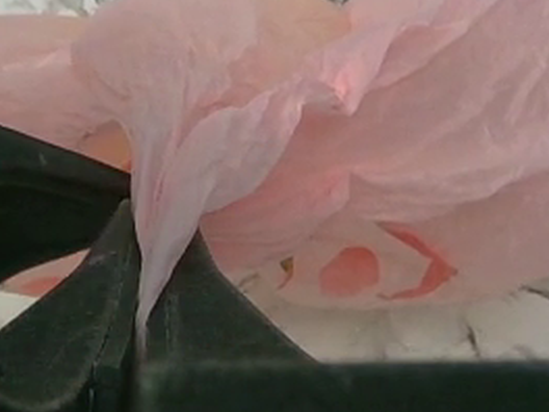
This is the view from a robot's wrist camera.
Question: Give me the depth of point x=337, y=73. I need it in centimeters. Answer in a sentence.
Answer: The estimated depth of point x=337, y=73 from the camera is 19.4 cm.

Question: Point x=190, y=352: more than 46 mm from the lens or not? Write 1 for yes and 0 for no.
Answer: 1

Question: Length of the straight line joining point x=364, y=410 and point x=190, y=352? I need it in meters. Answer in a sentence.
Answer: The distance from point x=364, y=410 to point x=190, y=352 is 0.050 m.

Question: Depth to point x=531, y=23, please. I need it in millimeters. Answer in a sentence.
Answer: Point x=531, y=23 is at a depth of 247 mm.

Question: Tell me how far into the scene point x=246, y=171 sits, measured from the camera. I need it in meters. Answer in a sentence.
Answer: In this image, the depth of point x=246, y=171 is roughly 0.156 m.

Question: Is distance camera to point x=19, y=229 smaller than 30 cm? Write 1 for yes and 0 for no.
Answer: 1

